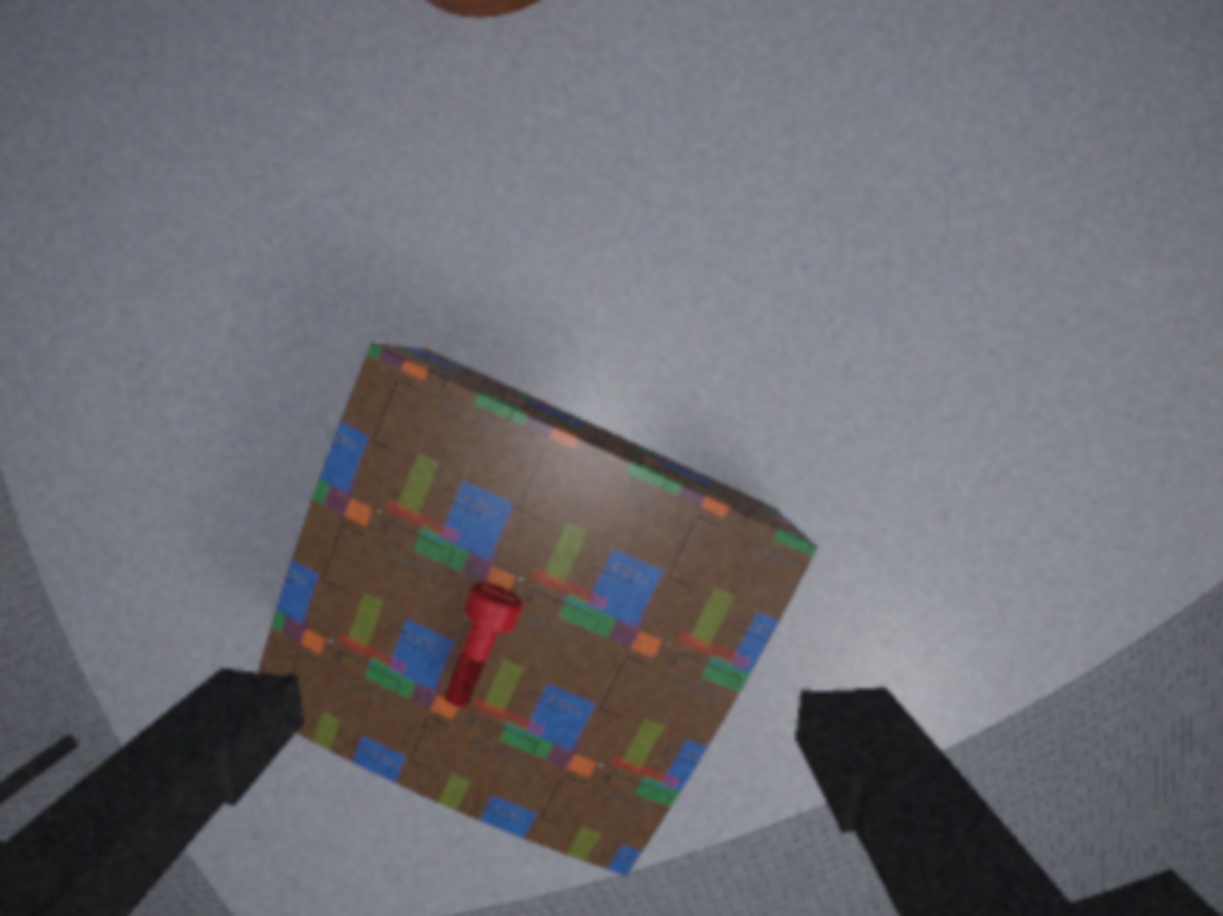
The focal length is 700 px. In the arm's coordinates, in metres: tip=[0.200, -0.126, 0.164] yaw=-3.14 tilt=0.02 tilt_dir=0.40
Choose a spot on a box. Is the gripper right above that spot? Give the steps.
Box: pixel (587, 576)
Where the gripper would land: (583, 537)
Offset right in the picture ≈ 0.001 m
Offset up in the picture ≈ -0.014 m
Picture right, in the arm's axes = (cos(yaw), sin(yaw)) = (cos(-3.14), sin(-3.14)) = (-1.000, -0.002)
Picture up, in the arm's axes = (-sin(yaw), cos(yaw)) = (0.002, -1.000)
Move = offset right * picture right + offset up * picture up = 0.001 * (-1.000, -0.002) + (-0.014) * (0.002, -1.000) = (-0.001, 0.014) m
Target = tip + move = (0.200, -0.126) + (-0.001, 0.014) = (0.199, -0.112) m
Distance to move = sqrt((-0.001)^2 + 0.014^2) = 0.014 m
Lined up (within 0.02 m)? 0.014 < 0.02, so yes
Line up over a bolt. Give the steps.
Bolt: pixel (488, 615)
Where the gripper would land: (583, 537)
Offset right in the picture ≈ -0.031 m
Offset up in the picture ≈ -0.023 m
Picture right, in the arm's axes = (cos(yaw), sin(yaw)) = (cos(-3.14), sin(-3.14)) = (-1.000, -0.002)
Picture up, in the arm's axes = (-sin(yaw), cos(yaw)) = (0.002, -1.000)
Move = offset right * picture right + offset up * picture up = -0.031 * (-1.000, -0.002) + (-0.023) * (0.002, -1.000) = (0.031, 0.023) m
Target = tip + move = (0.200, -0.126) + (0.031, 0.023) = (0.231, -0.103) m
Distance to move = sqrt(0.031^2 + 0.023^2) = 0.039 m
Already lined up (within 0.02 m)? 0.039 >= 0.02, so no
